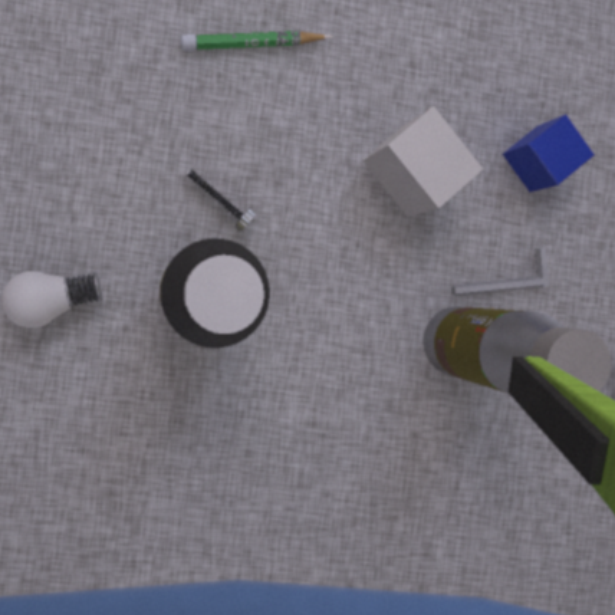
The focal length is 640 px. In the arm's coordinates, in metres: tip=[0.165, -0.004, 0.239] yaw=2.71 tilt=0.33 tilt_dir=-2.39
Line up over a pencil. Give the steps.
Pencil: pixel (247, 39)
Spot straight below the gripper: (195, 326)
Offset right in the picture ≈ 0.034 m
Offset up in the picture ≈ 0.158 m
Picture right, in the arm's axes = (cos(yaw), sin(yaw)) = (cos(2.71), sin(2.71)) = (-0.908, 0.418)
Picture up, in the arm's axes = (-sin(yaw), cos(yaw)) = (-0.418, -0.908)
Move = offset right × picture right + offset up × picture up = 0.034 × (-0.908, 0.418) + 0.158 × (-0.418, -0.908) = (-0.097, -0.129) m
New position = tip + move = (0.165, -0.004) + (-0.097, -0.129) = (0.068, -0.133) m
Length of the move = √((-0.097)² + (-0.129)²) = 0.161 m
Lined up before the move (within 0.02 m)? 0.161 ≥ 0.02, so no
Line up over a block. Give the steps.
Block: pixel (423, 164)
Spot straight below the gripper: (195, 326)
Offset right in the picture ≈ 0.125 m
Offset up in the picture ≈ 0.082 m
Picture right, in the arm's axes = (cos(yaw), sin(yaw)) = (cos(2.71), sin(2.71)) = (-0.908, 0.418)
Picture up, in the arm's axes = (-sin(yaw), cos(yaw)) = (-0.418, -0.908)
Move = offset right × picture right + offset up × picture up = 0.125 × (-0.908, 0.418) + 0.082 × (-0.418, -0.908) = (-0.148, -0.022) m
New position = tip + move = (0.165, -0.004) + (-0.148, -0.022) = (0.017, -0.026) m
Length of the move = √((-0.148)² + (-0.022)²) = 0.150 m
Lined up before the move (within 0.02 m)? 0.150 ≥ 0.02, so no
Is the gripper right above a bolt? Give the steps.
Bolt: pixel (223, 201)
Spot straight below the gripper: (195, 326)
Offset right in the picture ≈ 0.021 m
Offset up in the picture ≈ 0.064 m
Picture right, in the arm's axes = (cos(yaw), sin(yaw)) = (cos(2.71), sin(2.71)) = (-0.908, 0.418)
Picture up, in the arm's axes = (-sin(yaw), cos(yaw)) = (-0.418, -0.908)
Move = offset right × picture right + offset up × picture up = 0.021 × (-0.908, 0.418) + 0.064 × (-0.418, -0.908) = (-0.046, -0.049) m
New position = tip + move = (0.165, -0.004) + (-0.046, -0.049) = (0.119, -0.053) m
Length of the move = √((-0.046)² + (-0.049)²) = 0.067 m
Lined up (within 0.02 m)? 0.067 ≥ 0.02, so no
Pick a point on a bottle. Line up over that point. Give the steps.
Bottle: pixel (214, 292)
Spot straight below the gripper: (195, 326)
Offset right in the picture ≈ 0.006 m
Offset up in the picture ≈ 0.014 m
Picture right, in the arm's axes = (cos(yaw), sin(yaw)) = (cos(2.71), sin(2.71)) = (-0.908, 0.418)
Picture up, in the arm's axes = (-sin(yaw), cos(yaw)) = (-0.418, -0.908)
Move = offset right × picture right + offset up × picture up = 0.006 × (-0.908, 0.418) + 0.014 × (-0.418, -0.908) = (-0.011, -0.010) m
New position = tip + move = (0.165, -0.004) + (-0.011, -0.010) = (0.154, -0.014) m
Length of the move = √((-0.011)² + (-0.010)²) = 0.015 m
Lined up before the move (within 0.02 m)? 0.015 < 0.02, so yes
